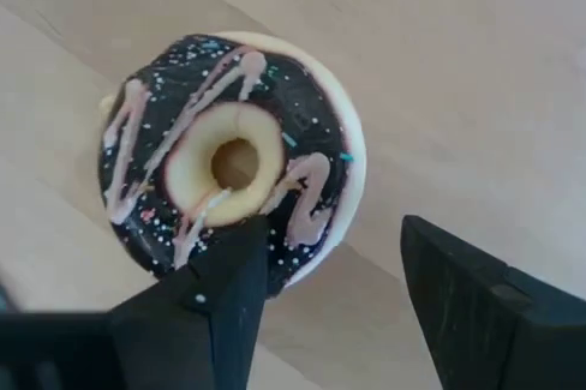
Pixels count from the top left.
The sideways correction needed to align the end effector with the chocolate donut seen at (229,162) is 0.03 metres to the left.
